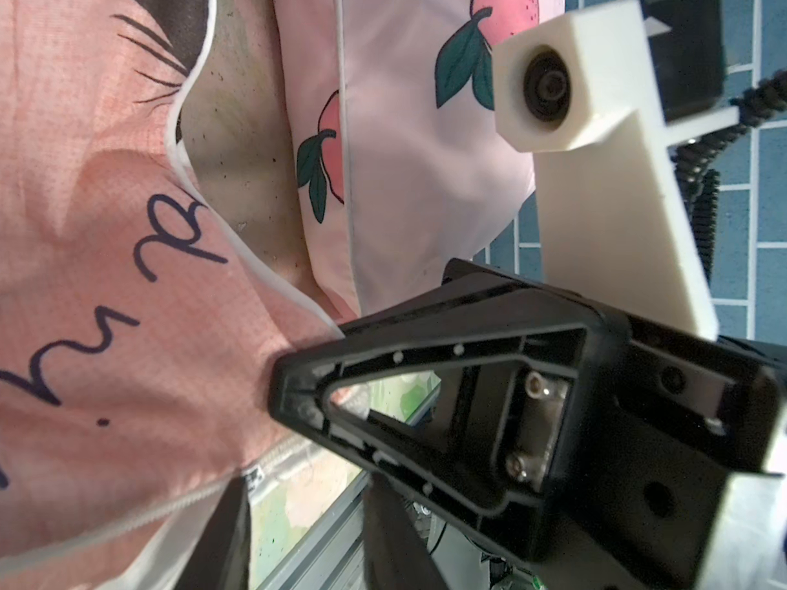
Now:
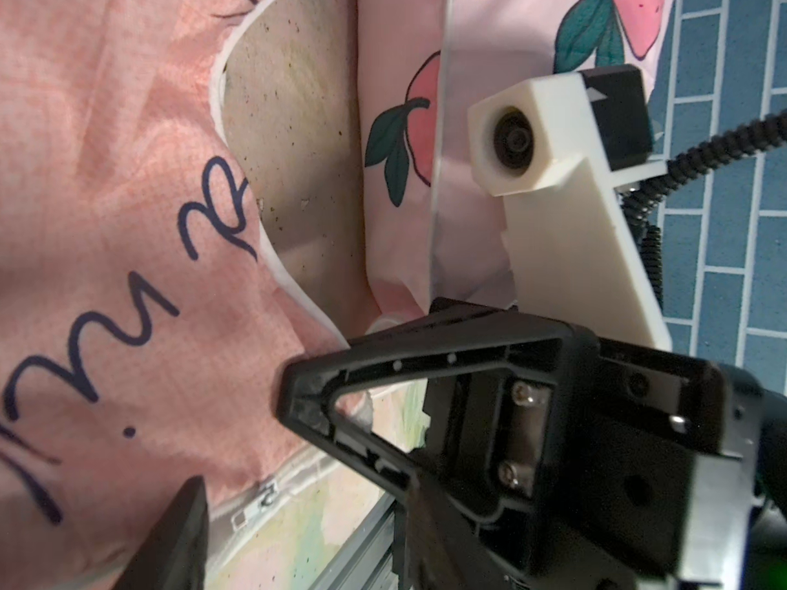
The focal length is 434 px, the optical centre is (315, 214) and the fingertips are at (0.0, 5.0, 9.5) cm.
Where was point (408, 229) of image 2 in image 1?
[333, 243]
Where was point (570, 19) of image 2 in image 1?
[445, 53]
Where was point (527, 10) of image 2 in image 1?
[406, 51]
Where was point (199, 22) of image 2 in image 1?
[125, 108]
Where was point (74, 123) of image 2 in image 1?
[13, 205]
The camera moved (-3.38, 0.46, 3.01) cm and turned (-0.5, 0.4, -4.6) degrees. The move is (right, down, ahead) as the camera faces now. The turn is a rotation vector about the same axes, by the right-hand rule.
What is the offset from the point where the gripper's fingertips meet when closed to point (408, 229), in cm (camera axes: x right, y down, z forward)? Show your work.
Match in image 1: (333, 243)
Lens distortion: small
With the camera's turn undone = (333, 243) rotated by (0.5, -0.4, 4.6) degrees = (328, 240)
Disparity in x = 328 − 408 = -80 px
Pixels from centre = 328 − 315 = 13 px
Depth = (focal length × move right − pixels from centre × move ahead) / disparity = (434 × (-3.38) − 13 × 3.01) / (-80) = (-1466.92 − 39.13) / (-80) = -1506.05 / (-80) = 18.8 cm
Right of the camera = (x − centre x) × depth / focal length = (408 − 315) × 18.8 / 434 = 4.0 cm
Down from the camera = (y − centre y) × depth / focal length = (229 − 214) × 18.8 / 434 = 0.6 cm
Offset = (right, down, depth) − fingertips = (4.0, 0.6, 18.8) − (0.0, 5.0, 9.5) = (4.0, -4.4, 9.3) cm
Is that point where the fingertips would close? no
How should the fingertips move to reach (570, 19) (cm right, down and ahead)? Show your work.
Match in image 1: (445, 53)
Lens distortion: small
With the camera's turn undone = (445, 53) rotated by (0.5, -0.4, 4.6) degrees = (455, 60)
Disparity in x = 455 − 570 = -115 px
Pixels from centre = 455 − 315 = 140 px
Depth = (focal length × move right − pixels from centre × move ahead) / disparity = (434 × (-3.38) − 140 × 3.01) / (-115) = (-1466.92 − 421.4) / (-115) = -1888.32 / (-115) = 16.4 cm
Right of the camera ≈ 9.7 cm
Down from the camera ≈ -6.9 cm
Offset = (right, down, depth) − fingertips = (9.7, -6.9, 16.4) − (0.0, 5.0, 9.5) = (9.7, -11.9, 6.9) cm
Is that point where the fingertips would close? no
